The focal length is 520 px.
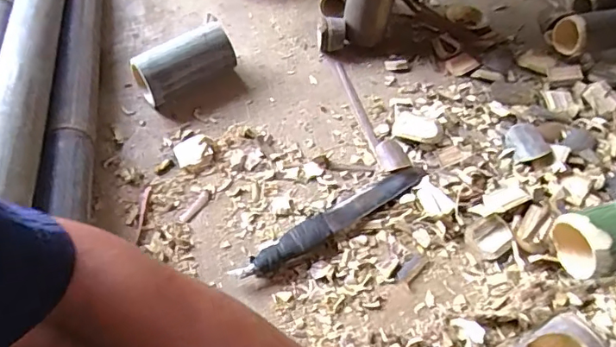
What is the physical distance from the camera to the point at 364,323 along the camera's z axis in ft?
1.906

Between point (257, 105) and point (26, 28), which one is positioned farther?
point (257, 105)

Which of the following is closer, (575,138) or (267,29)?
(575,138)

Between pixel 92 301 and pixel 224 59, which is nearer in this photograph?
pixel 92 301

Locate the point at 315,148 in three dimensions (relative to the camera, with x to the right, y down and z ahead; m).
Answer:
(0.010, -0.034, 0.724)

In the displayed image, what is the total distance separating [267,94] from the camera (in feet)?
2.603

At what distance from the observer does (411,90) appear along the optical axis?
792 mm

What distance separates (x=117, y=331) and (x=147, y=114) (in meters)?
0.561

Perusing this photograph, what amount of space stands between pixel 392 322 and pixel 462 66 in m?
0.433

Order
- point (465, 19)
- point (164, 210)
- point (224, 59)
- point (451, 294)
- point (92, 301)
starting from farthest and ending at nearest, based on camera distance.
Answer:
1. point (465, 19)
2. point (224, 59)
3. point (164, 210)
4. point (451, 294)
5. point (92, 301)

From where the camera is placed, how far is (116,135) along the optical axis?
737 mm

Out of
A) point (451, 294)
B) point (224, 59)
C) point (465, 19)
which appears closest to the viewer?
point (451, 294)

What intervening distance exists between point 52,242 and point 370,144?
1.740ft

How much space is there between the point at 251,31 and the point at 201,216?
14.45 inches

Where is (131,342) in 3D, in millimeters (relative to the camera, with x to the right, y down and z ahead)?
(-86, 82, 251)

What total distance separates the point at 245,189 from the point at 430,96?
1.038 ft

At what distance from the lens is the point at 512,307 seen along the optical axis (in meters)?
0.564

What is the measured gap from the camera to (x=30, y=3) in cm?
69.4

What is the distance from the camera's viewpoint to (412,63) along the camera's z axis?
2.704 feet

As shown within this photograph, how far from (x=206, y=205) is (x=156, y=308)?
0.418 metres

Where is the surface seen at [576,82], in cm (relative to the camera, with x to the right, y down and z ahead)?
(40.0, -13.6, 76.9)

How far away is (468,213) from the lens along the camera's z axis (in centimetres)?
64.7

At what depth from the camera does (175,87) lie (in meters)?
0.750
